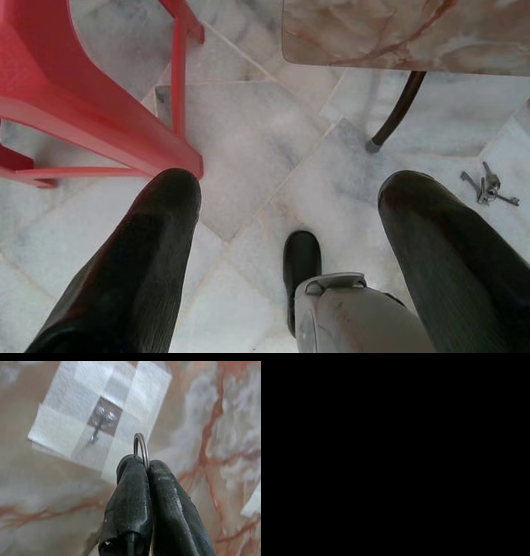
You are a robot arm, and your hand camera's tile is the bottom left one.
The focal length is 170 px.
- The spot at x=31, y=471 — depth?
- 131 millimeters
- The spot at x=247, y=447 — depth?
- 231 millimeters
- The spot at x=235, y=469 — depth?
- 237 millimeters
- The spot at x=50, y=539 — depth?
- 160 millimeters
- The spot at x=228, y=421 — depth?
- 197 millimeters
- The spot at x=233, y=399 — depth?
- 189 millimeters
